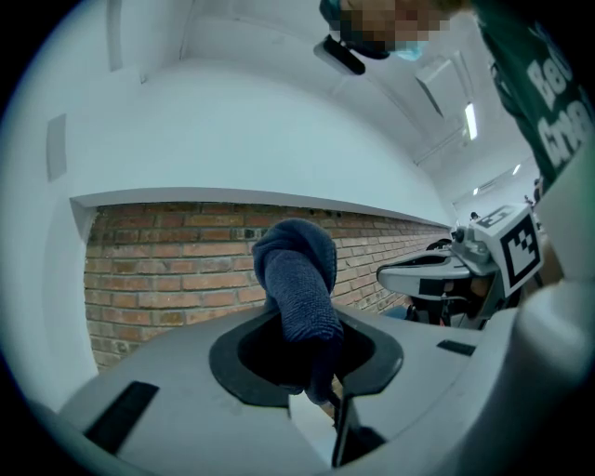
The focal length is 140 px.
Q: Depth reading at the surface at <229, 181>? No need to be exact. Write numbers in words.
A: four hundred twenty-one millimetres
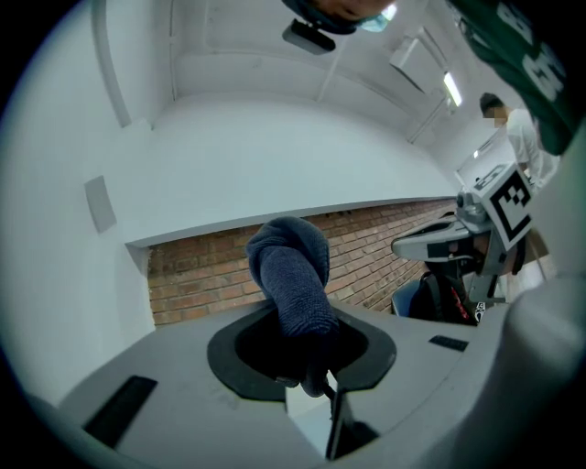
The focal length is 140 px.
Q: Depth reading at the cloth at pixel <295, 275>? No need to be exact. Write numbers in words.
A: eighty-five millimetres
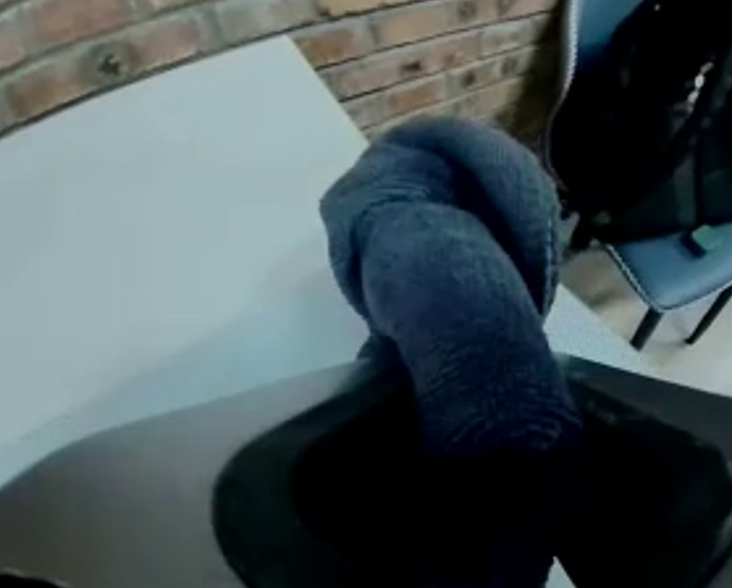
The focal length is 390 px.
Q: Depth reading at the cloth at pixel <455, 271>? No need to be exact. Write numbers in words.
A: eighty-nine millimetres
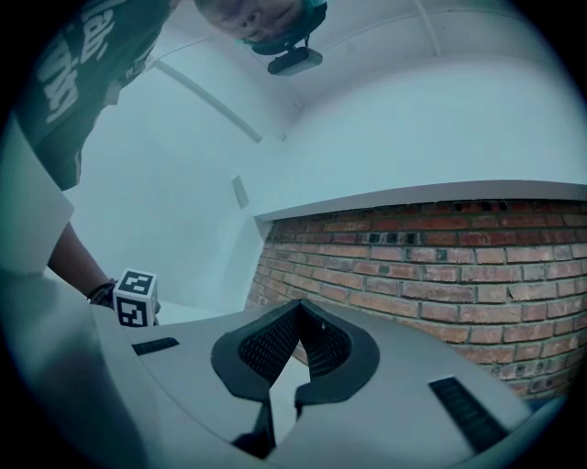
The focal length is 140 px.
Q: Depth reading at the surface at <293, 306>? No need to be exact. Write numbers in words.
A: ninety-five millimetres
